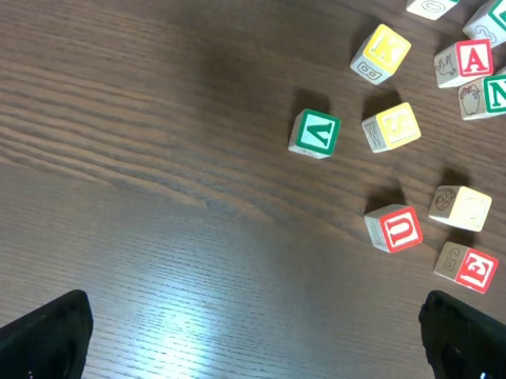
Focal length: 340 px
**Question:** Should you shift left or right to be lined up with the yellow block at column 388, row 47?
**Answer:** right

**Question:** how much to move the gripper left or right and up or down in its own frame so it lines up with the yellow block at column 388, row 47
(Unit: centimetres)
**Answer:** right by 10.6 centimetres / up by 5.5 centimetres

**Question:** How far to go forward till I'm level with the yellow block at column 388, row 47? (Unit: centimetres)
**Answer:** roughly 21.8 centimetres

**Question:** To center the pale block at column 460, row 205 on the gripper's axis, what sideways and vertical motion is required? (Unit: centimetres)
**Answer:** right by 16.7 centimetres / down by 5.9 centimetres

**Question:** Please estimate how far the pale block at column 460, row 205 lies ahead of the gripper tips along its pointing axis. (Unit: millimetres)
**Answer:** roughly 170 millimetres

